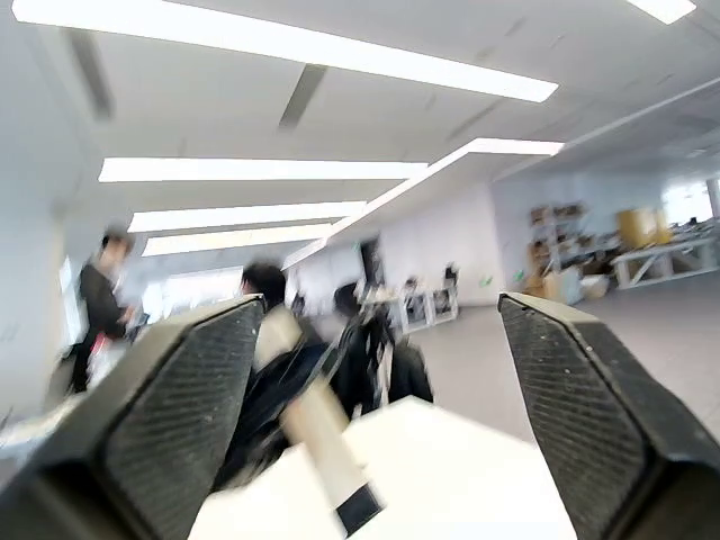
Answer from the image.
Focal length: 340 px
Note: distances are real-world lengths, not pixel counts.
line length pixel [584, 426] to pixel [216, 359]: 7.6 centimeters.
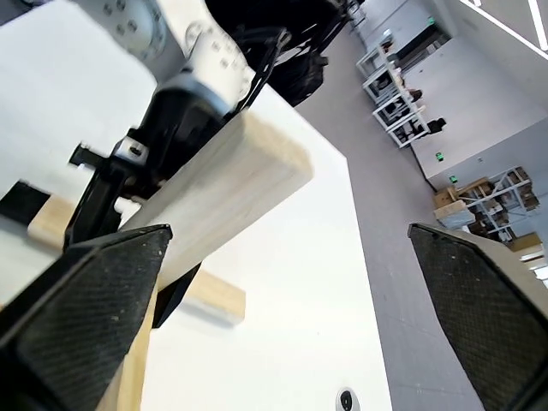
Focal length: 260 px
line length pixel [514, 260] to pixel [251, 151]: 8.5 centimeters.
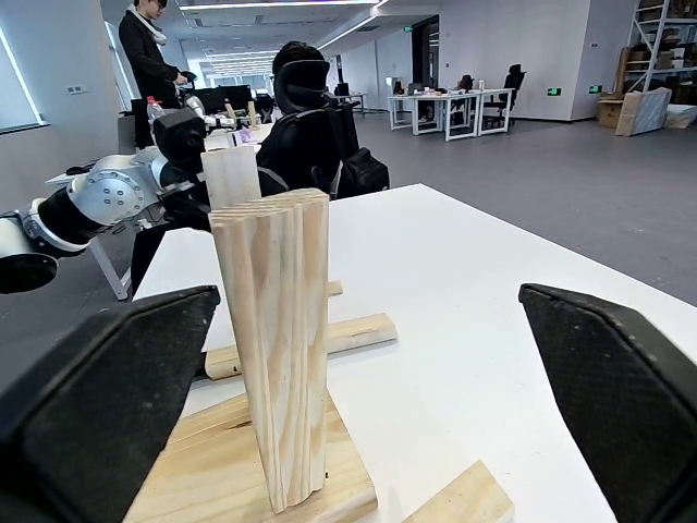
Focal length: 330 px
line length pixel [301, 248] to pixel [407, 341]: 29.1 centimeters.
